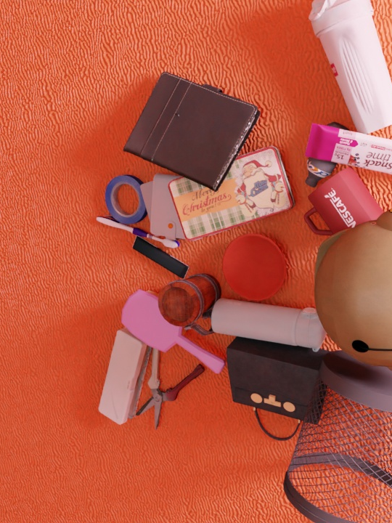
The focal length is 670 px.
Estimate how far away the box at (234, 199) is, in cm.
115.5
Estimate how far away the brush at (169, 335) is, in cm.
126.7
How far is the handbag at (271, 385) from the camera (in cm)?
122.1
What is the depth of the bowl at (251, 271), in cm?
119.0
